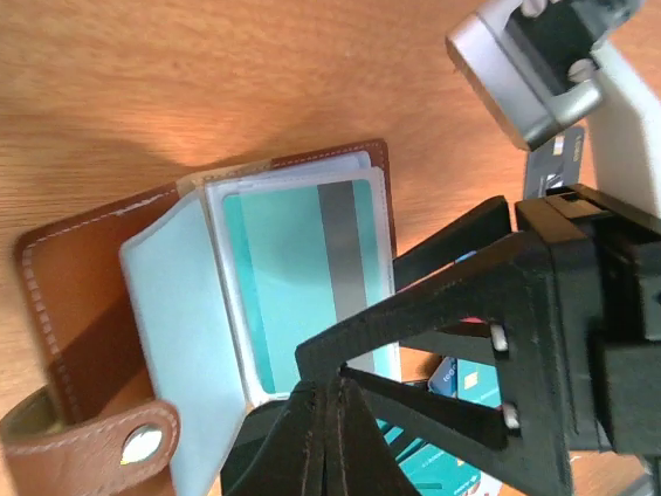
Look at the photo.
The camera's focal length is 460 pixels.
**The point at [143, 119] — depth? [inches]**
about 5.9 inches

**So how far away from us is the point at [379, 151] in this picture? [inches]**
about 7.9 inches

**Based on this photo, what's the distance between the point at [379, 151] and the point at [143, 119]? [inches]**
about 3.9 inches

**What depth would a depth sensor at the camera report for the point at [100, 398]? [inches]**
about 4.6 inches

